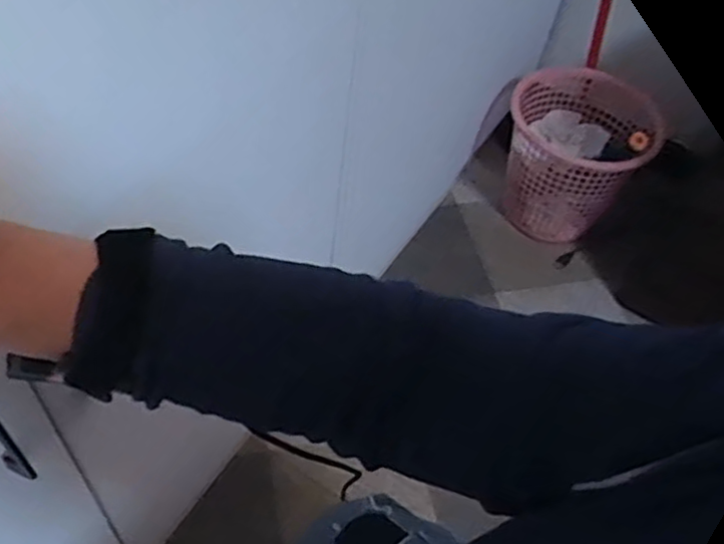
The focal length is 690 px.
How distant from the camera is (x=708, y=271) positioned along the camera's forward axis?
108.1 cm

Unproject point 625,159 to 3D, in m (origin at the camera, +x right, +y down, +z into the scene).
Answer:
(0.369, -0.158, 0.970)

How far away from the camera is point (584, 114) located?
3.624 ft

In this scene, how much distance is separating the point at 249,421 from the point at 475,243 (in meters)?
0.92

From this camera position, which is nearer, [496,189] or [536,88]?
[536,88]

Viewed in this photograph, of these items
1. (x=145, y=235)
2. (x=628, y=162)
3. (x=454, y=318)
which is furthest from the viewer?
(x=628, y=162)

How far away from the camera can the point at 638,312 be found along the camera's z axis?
1082mm

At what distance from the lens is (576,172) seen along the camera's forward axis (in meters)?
1.00

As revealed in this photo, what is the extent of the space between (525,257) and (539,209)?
0.10 metres

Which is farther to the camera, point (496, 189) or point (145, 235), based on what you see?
point (496, 189)

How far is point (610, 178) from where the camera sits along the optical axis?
3.294 ft

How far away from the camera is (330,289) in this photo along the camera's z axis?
38.2 centimetres

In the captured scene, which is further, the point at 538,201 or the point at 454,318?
the point at 538,201

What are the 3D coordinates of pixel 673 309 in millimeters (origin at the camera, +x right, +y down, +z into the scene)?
(477, 58, 1059)

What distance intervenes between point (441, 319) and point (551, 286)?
794 mm

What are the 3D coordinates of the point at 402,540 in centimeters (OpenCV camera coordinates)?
(3.7, 24.2, 62.2)

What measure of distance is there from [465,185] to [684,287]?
1.347 feet

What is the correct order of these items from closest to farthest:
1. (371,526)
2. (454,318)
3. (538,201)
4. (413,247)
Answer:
(454,318) < (371,526) < (538,201) < (413,247)

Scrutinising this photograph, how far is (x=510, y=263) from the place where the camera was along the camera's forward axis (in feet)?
3.85

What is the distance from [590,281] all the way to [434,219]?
0.29m

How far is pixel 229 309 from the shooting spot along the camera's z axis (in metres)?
0.36

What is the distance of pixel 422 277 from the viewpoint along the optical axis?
1.18m

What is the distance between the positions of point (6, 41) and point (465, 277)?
2.475 ft
